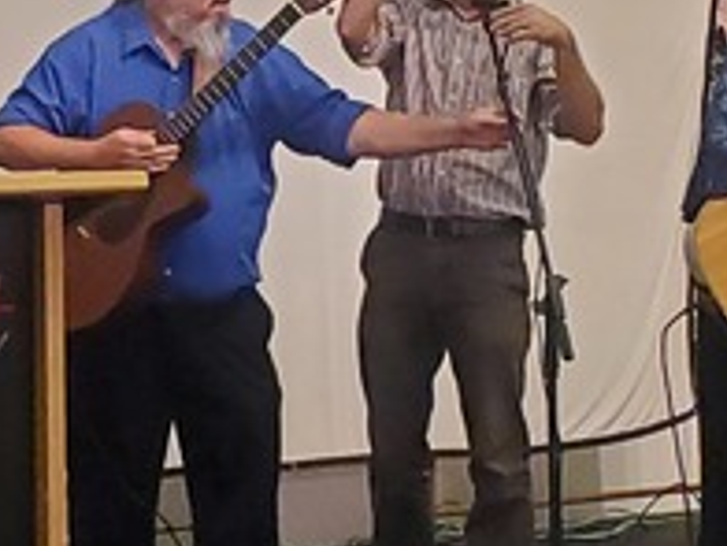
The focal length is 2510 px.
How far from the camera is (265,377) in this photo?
516cm

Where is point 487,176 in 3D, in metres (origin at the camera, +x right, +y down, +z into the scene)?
(0.25, -0.20, 5.10)

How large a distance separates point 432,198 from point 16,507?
1451 millimetres

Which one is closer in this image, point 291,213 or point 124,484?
point 124,484

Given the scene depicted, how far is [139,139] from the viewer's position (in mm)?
5051

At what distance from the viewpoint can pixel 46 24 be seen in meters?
5.73

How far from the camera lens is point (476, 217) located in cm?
506

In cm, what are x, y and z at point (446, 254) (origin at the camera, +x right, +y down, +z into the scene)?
(17, -4, 503)

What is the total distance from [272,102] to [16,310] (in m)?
1.50

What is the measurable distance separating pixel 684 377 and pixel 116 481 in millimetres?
2044

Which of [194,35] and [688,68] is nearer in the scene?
[194,35]

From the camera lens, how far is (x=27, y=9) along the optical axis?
5.73 m

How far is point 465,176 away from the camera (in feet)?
16.7

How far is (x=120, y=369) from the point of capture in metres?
5.04

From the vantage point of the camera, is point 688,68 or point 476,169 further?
point 688,68

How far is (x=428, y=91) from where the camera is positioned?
5.21 meters

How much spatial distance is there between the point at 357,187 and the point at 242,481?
129 centimetres

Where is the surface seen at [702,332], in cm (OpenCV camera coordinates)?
(68, 12, 503)

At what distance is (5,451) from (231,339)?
4.22 feet

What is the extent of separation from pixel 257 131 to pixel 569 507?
1743 mm

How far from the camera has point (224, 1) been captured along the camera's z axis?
5.43 m
